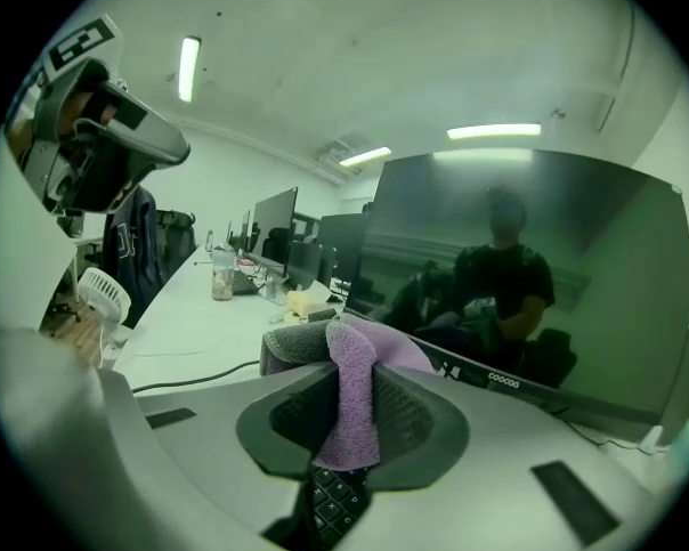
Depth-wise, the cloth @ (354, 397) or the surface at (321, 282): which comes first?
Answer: The cloth @ (354, 397).
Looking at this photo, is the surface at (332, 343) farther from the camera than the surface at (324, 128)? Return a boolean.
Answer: False
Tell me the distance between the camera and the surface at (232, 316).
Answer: About 48.0 cm.
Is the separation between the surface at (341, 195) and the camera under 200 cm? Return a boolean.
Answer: False
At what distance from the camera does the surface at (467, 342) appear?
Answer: About 19.9 cm.
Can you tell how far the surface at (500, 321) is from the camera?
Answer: About 17.5 cm.
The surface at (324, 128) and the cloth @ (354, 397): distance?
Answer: About 450.8 cm.
